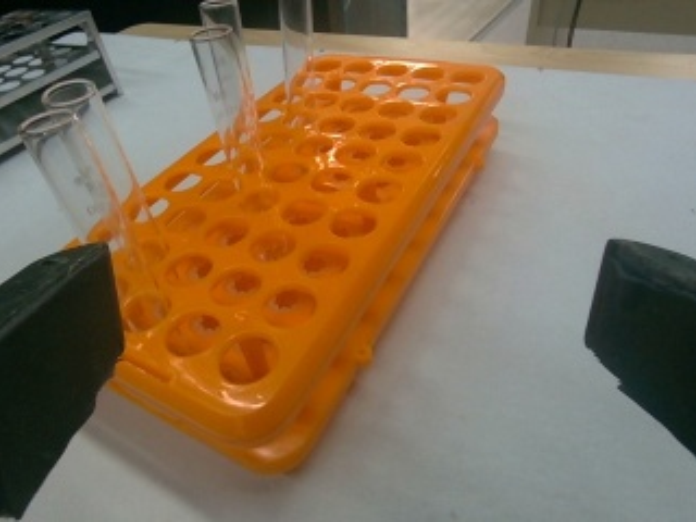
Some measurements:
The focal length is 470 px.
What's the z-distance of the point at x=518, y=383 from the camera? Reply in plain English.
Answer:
The distance between the lens and the point at x=518, y=383 is 18 cm.
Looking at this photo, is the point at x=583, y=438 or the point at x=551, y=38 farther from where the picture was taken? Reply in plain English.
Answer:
Of the point at x=583, y=438 and the point at x=551, y=38, the one sitting further away is the point at x=551, y=38.
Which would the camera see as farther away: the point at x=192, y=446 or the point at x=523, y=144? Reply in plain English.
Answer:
Of the point at x=192, y=446 and the point at x=523, y=144, the one sitting further away is the point at x=523, y=144.
